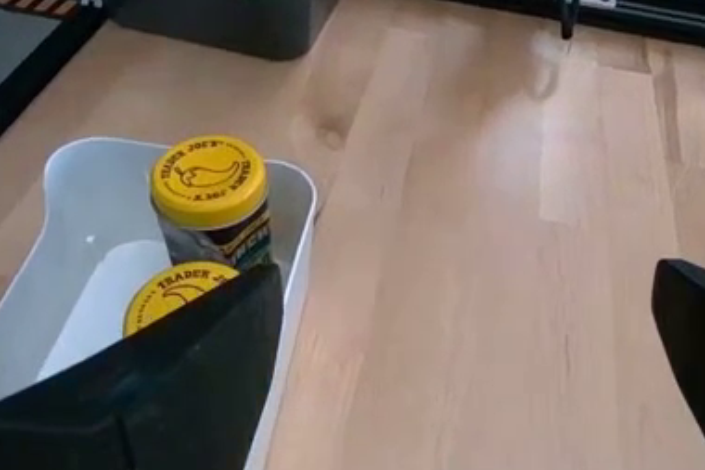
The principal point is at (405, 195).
Query: Estimate the position of the yellow-capped spice jar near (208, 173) with respect to the gripper's fingertips: three numbers x, y, z in centimetres, camera axes x right, y down, z forward.
Result: -9.3, -2.6, 15.0
